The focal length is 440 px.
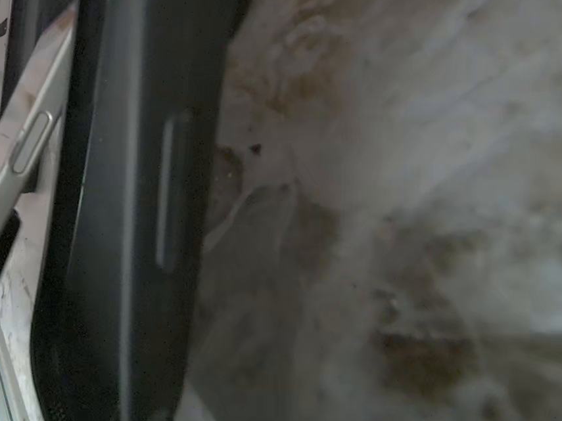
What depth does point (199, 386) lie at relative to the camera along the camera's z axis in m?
0.129

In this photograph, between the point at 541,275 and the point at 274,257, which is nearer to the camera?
the point at 541,275

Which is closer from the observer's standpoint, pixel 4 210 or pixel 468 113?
pixel 468 113

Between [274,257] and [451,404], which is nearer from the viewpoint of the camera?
[451,404]

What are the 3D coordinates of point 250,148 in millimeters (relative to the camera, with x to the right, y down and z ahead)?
(-8, -15, 115)

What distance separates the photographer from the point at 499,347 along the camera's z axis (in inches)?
3.18

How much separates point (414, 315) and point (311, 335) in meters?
0.023

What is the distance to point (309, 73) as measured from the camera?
0.102 m

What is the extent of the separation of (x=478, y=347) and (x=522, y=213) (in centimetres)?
2.1

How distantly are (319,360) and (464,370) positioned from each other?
28mm

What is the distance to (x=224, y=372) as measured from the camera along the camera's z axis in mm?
121

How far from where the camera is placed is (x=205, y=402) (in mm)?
127

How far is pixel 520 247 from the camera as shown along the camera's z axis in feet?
0.257

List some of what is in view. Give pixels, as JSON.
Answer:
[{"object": "silver-edged phone", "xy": [25, 128]}]

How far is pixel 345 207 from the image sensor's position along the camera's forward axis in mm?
97

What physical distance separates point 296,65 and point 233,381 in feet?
0.248

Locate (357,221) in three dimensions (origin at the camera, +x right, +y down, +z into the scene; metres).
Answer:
(0.013, 0.002, 0.095)

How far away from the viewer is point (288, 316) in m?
0.107
